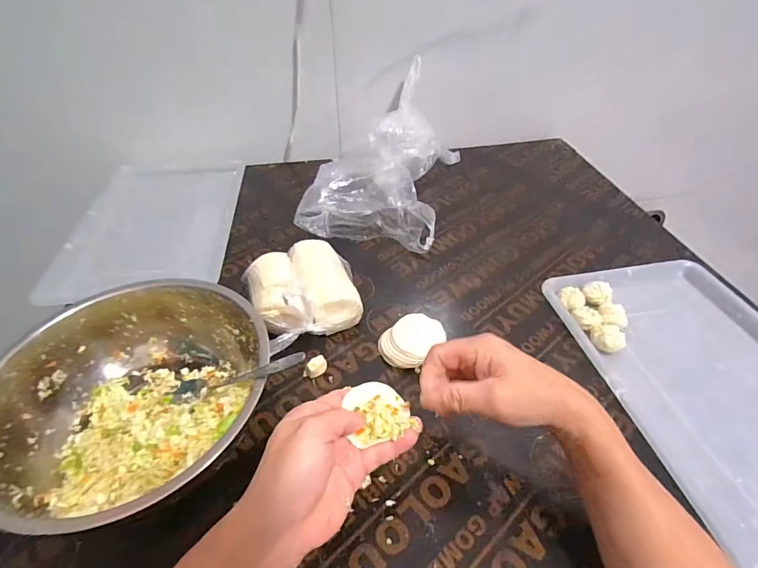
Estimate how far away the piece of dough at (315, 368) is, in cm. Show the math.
Endpoints: (303, 374), (327, 362)
Physical size: about 3.0 cm
Size in pixels = sqrt((327 - 303)^2 + (374 - 362)^2) = 27 px
Focal length: about 410 px
Distance from the camera = focal length * physical size / size in pixels = 410 * 3.0 / 27 = 45.6 cm
